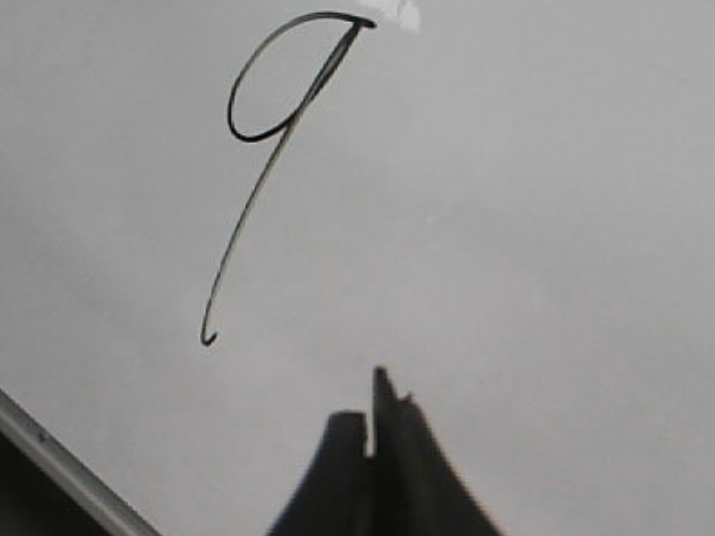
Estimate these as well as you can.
**Question:** So is the point at (x=159, y=71) further from the camera than 300 millimetres, would you say?
A) No
B) Yes
**Answer:** B) Yes

**Question:** What's the range from the camera to the point at (x=705, y=44)?
A) 703 millimetres
B) 3303 millimetres
C) 1524 millimetres
D) 325 millimetres
**Answer:** D) 325 millimetres

**Question:** Could you tell me how far apart the point at (x=622, y=341) and the point at (x=705, y=44) really are?
A) 114 millimetres
B) 12 millimetres
C) 25 millimetres
D) 53 millimetres
**Answer:** A) 114 millimetres

**Question:** What's the distance from my viewpoint to the point at (x=417, y=535)?
A) 165 millimetres
B) 83 millimetres
**Answer:** B) 83 millimetres

**Question:** Estimate the true distance between the point at (x=139, y=40) and the point at (x=159, y=71).
A) 87 millimetres
B) 43 millimetres
C) 178 millimetres
D) 21 millimetres
**Answer:** D) 21 millimetres

**Question:** How far away does the point at (x=622, y=341) sit from the point where this was shot?
A) 560 millimetres
B) 339 millimetres
C) 205 millimetres
D) 124 millimetres
**Answer:** B) 339 millimetres

